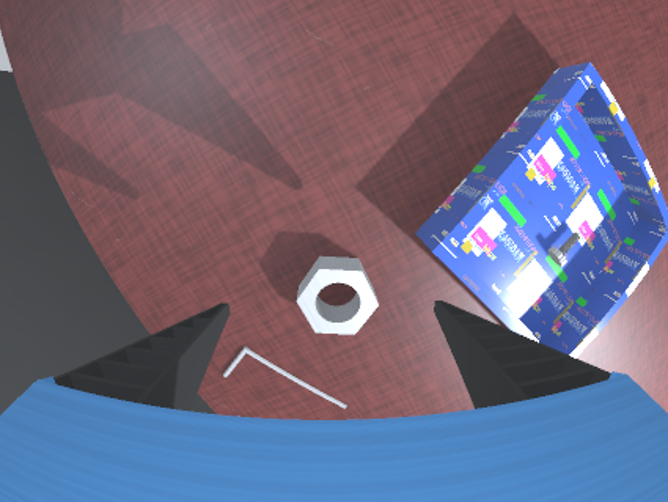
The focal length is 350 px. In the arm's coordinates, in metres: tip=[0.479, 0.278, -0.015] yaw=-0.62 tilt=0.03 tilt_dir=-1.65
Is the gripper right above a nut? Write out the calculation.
Nut: at (337, 313)
Where the gripper would land: (330, 276)
Error right in the image ≈ 0.004 m
Error up in the image ≈ -0.028 m
Image right, in the arm's axes = (cos(yaw), sin(yaw)) = (cos(-0.62), sin(-0.62)) = (0.814, -0.581)
Image up, in the arm's axes = (-sin(yaw), cos(yaw)) = (0.581, 0.814)
Move = error right × image right + error up × image up = 0.004 × (0.814, -0.581) + (-0.028) × (0.581, 0.814) = (-0.013, -0.025) m
Goal = tip + move = (0.479, 0.278) + (-0.013, -0.025) = (0.466, 0.253) m
Distance to move = √((-0.013)² + (-0.025)²) = 0.028 m
Lined up (within 0.02 m)? 0.028 ≥ 0.02, so no
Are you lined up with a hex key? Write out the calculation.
Hex key: at (253, 354)
Where the gripper would land: (330, 276)
Error right in the image ≈ -0.050 m
Error up in the image ≈ -0.063 m
Image right, in the arm's axes = (cos(yaw), sin(yaw)) = (cos(-0.62), sin(-0.62)) = (0.814, -0.581)
Image up, in the arm's axes = (-sin(yaw), cos(yaw)) = (0.581, 0.814)
Move = error right × image right + error up × image up = -0.050 × (0.814, -0.581) + (-0.063) × (0.581, 0.814) = (-0.077, -0.022) m
Goal = tip + move = (0.479, 0.278) + (-0.077, -0.022) = (0.402, 0.256) m
Distance to move = √((-0.077)² + (-0.022)²) = 0.080 m
Lined up (within 0.02 m)? 0.080 ≥ 0.02, so no
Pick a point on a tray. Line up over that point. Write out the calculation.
Tray: at (554, 206)
Where the gripper would land: (330, 276)
Error right in the image ≈ 0.142 m
Error up in the image ≈ 0.034 m
Image right, in the arm's axes = (cos(yaw), sin(yaw)) = (cos(-0.62), sin(-0.62)) = (0.814, -0.581)
Image up, in the arm's axes = (-sin(yaw), cos(yaw)) = (0.581, 0.814)
Move = error right × image right + error up × image up = 0.142 × (0.814, -0.581) + 0.034 × (0.581, 0.814) = (0.135, -0.055) m
Goal = tip + move = (0.479, 0.278) + (0.135, -0.055) = (0.614, 0.223) m
Distance to move = √(0.135² + (-0.055)²) = 0.146 m
Lined up to begin with (within 0.02 m)? 0.146 ≥ 0.02, so no
